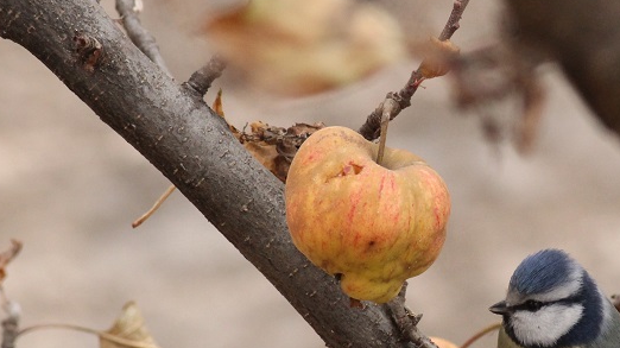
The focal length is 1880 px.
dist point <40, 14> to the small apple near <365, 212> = 17.8 cm
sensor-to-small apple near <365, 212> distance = 83.0 cm
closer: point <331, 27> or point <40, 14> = point <331, 27>
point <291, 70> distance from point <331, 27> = 1.7 cm
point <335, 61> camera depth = 53.9 cm
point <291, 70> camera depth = 53.9 cm
